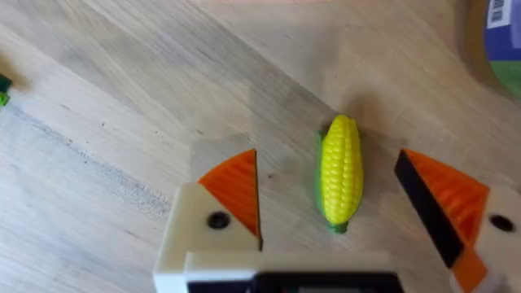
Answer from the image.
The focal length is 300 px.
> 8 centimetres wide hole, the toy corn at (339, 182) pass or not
Yes.
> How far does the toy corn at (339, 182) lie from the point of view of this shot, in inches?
8.8 inches.
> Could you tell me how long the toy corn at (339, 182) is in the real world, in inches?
3.7 inches.
